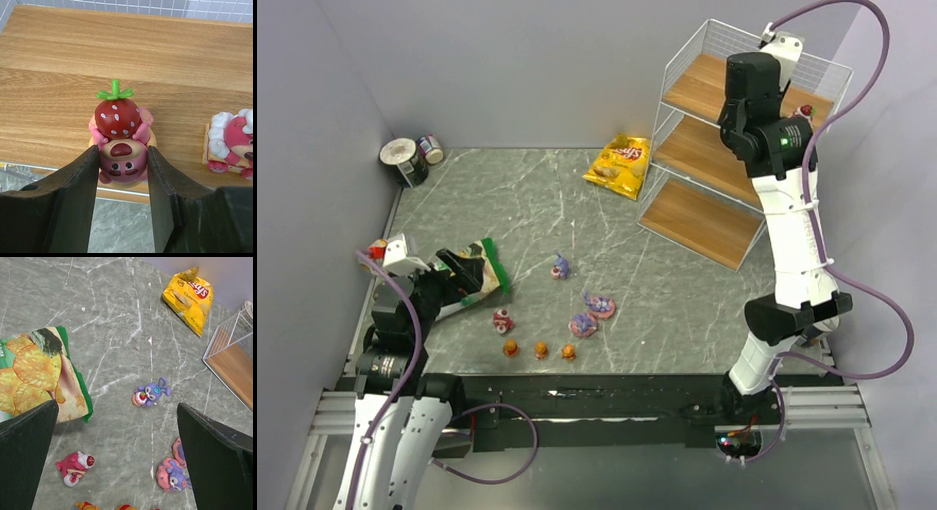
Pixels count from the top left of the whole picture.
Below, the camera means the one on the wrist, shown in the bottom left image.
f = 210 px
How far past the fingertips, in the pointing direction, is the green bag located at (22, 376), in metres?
That'd be 0.09 m.

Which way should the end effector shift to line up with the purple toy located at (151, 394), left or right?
Confirmed: right.

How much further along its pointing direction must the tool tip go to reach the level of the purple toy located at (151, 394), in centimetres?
16 cm along the approach axis.

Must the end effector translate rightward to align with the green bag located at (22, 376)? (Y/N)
N.

